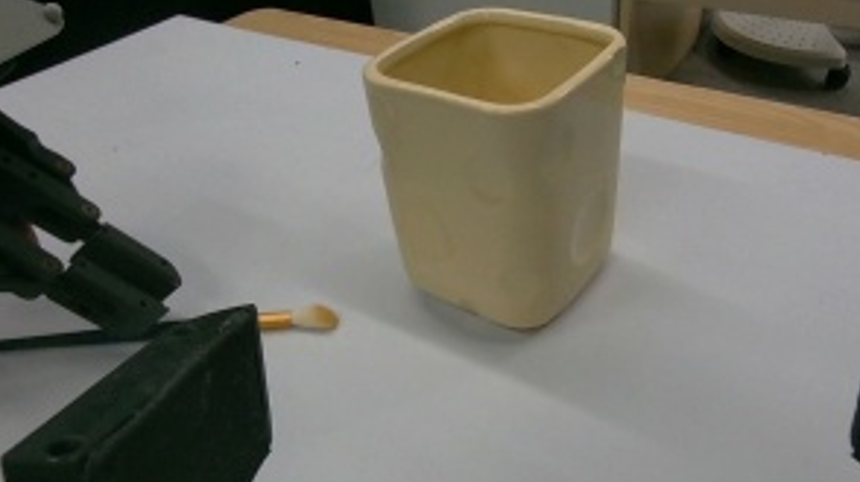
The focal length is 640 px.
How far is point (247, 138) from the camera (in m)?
0.431
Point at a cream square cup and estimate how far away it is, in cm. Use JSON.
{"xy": [522, 147], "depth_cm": 21.3}
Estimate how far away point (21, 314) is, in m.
0.309
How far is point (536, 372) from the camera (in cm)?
26.3
